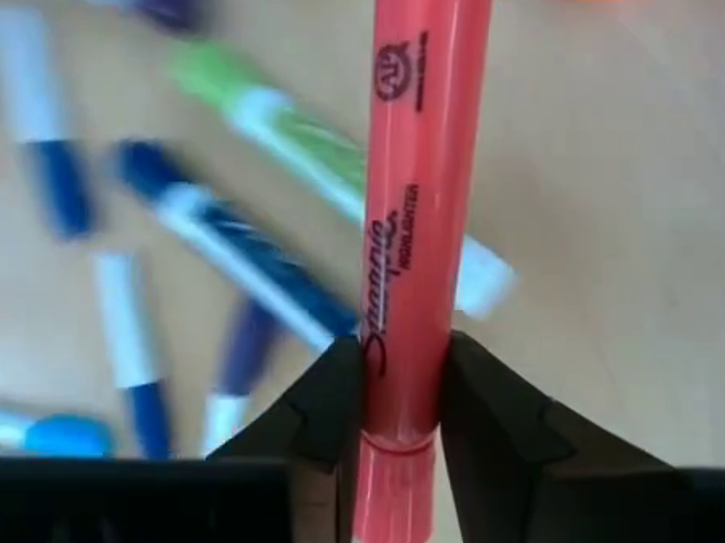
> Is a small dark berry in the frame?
No.
> camera-to-pixel column 270, row 310 minus camera-to-pixel column 700, row 280? A rough figure will do. Tell me briefly.
3 centimetres more distance.
